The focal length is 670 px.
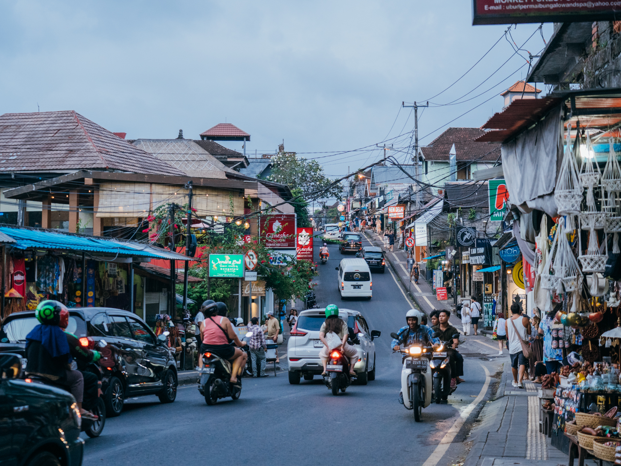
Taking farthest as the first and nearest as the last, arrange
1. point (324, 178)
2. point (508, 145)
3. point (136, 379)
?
point (324, 178) > point (136, 379) > point (508, 145)

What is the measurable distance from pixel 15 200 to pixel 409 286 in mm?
31862

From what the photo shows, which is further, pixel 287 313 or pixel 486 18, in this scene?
pixel 287 313

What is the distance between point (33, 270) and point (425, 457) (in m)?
11.3

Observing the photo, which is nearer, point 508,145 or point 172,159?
point 508,145

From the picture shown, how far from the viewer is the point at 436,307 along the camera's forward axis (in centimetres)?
4317

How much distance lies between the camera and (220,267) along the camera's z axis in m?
26.4

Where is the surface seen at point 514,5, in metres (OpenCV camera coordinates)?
(2.46, -2.74, 8.02)

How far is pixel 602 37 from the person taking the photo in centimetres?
1050

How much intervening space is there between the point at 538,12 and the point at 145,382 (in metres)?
8.66

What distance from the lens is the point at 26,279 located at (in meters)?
15.8

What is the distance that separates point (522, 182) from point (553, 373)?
2.70 metres

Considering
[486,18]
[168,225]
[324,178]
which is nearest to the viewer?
[486,18]

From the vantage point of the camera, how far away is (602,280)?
25.9 ft

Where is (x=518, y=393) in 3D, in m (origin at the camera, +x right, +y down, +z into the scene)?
(4.05, 3.12, 12.94)

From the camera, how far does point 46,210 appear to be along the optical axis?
27839mm

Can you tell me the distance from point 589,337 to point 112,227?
23053 mm

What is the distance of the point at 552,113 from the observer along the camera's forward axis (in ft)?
25.7

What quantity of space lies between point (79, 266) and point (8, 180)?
40.8 ft

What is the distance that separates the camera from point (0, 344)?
9769 mm

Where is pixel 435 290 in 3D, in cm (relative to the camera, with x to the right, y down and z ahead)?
(898, 410, 4760)

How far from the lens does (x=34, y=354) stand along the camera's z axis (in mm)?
7707

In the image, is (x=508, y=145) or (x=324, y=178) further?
(x=324, y=178)
